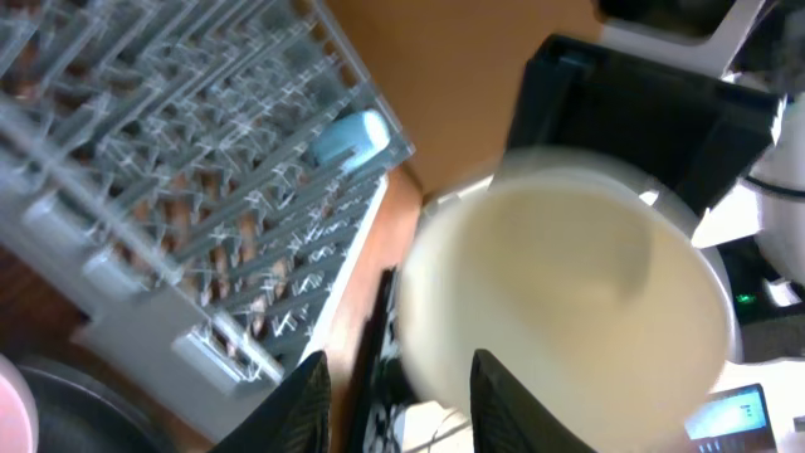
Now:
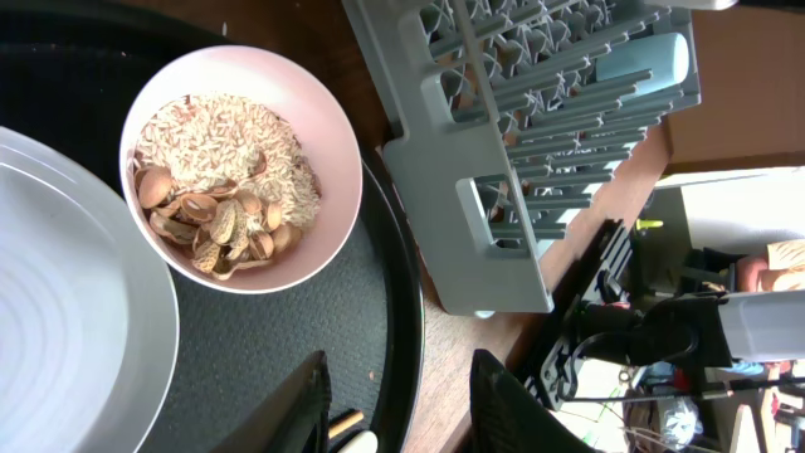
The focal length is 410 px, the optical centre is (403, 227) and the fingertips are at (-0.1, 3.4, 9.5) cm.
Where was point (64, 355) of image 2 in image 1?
out of view
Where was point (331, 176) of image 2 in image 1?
out of view
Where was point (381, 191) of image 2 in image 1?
[84, 389]
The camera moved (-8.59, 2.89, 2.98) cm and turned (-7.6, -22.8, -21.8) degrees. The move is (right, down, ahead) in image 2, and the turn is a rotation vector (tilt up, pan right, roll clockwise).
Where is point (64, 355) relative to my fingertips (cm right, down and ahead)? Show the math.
In image 1: out of view, so can't triangulate
Estimated depth ≈ 18.6 cm
Right of the camera ≈ -15.6 cm
Down from the camera ≈ 5.9 cm
Offset = (right, down, depth) - fingertips = (-15.6, 5.9, 18.6) - (-0.1, 3.4, 9.5) = (-15.5, 2.5, 9.1) cm
If I closed now, would that point be between the fingertips? no
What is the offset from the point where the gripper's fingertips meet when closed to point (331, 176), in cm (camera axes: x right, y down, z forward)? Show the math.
In image 1: out of view, so can't triangulate
Estimated depth ≈ 25.1 cm
Right of the camera = (x - centre x) × depth / focal length = (331 - 403) × 25.1 / 410 = -4.4 cm
Down from the camera = (y - centre y) × depth / focal length = (176 - 227) × 25.1 / 410 = -3.1 cm
Offset = (right, down, depth) - fingertips = (-4.4, -3.1, 25.1) - (-0.1, 3.4, 9.5) = (-4.3, -6.5, 15.6) cm
If I closed now, would that point be between the fingertips? no
